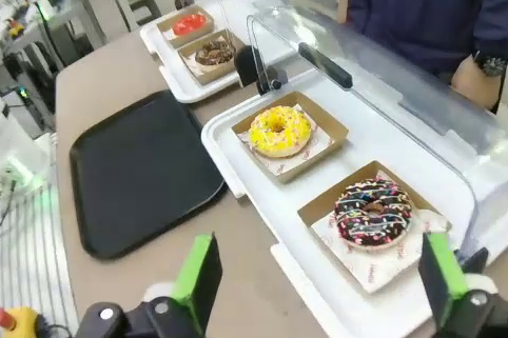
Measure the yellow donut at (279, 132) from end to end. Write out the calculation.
Actual size ≈ 9.4 cm
Edge pixels: (249, 132), (310, 132)
Size in pixels = 310 - 249 = 61 px
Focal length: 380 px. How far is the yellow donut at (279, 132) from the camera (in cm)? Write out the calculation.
Distance from the camera = focal length · actual size / size in pixels = 380 · 9.4 / 61 = 58.6 cm
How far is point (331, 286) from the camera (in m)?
0.408
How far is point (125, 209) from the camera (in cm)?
55.2
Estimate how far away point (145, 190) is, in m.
0.575
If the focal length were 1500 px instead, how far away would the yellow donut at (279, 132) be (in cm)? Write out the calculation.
Distance from the camera = focal length · actual size / size in pixels = 1500 · 9.4 / 61 = 231.1 cm
